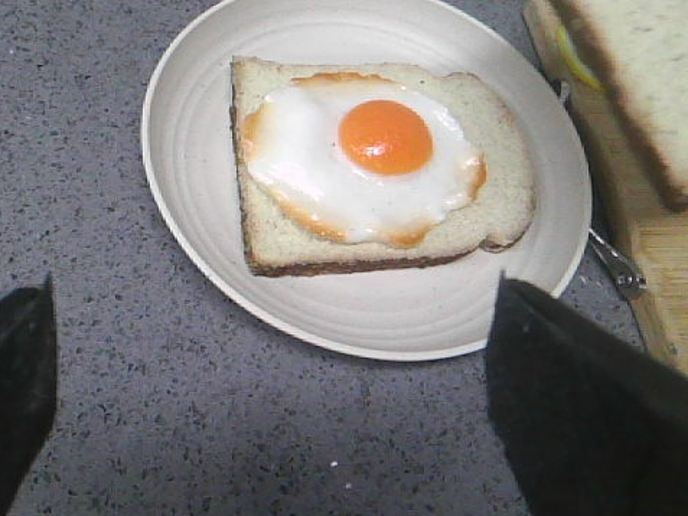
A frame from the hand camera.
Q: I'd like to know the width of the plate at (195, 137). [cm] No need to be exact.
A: My estimate is 20 cm.
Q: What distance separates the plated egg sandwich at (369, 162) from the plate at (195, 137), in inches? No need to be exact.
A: Looks like 3 in.
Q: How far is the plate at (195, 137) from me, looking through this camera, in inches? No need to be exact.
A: 13 in or so.
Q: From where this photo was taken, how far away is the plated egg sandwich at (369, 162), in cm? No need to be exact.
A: About 30 cm from the camera.
